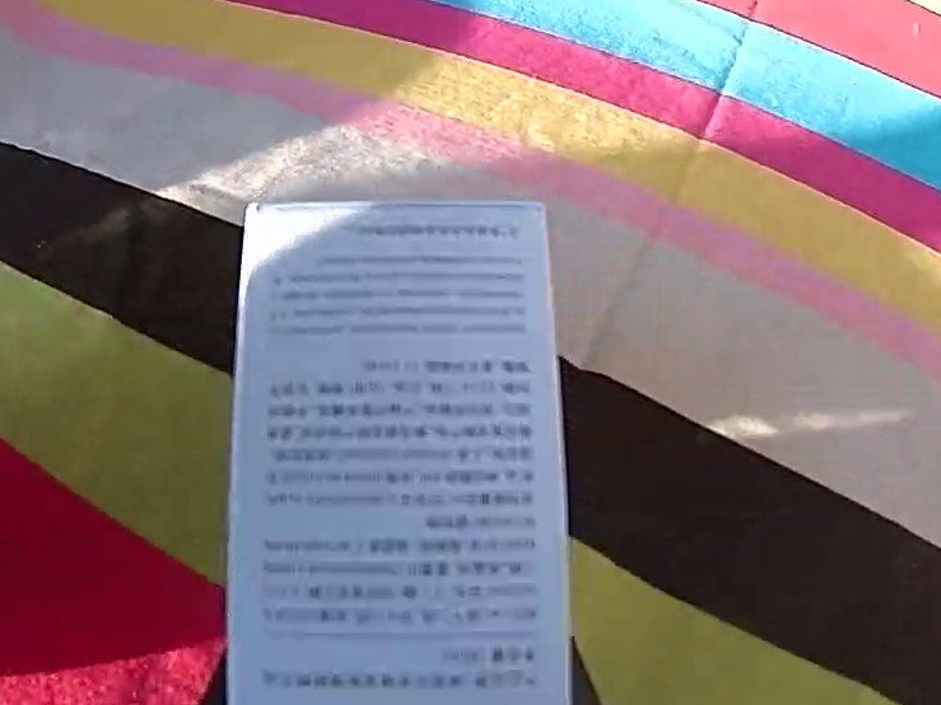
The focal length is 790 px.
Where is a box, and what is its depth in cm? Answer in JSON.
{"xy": [399, 526], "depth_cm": 9.6}
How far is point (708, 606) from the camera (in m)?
0.149
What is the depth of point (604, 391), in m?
0.180
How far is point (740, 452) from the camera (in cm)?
17.1
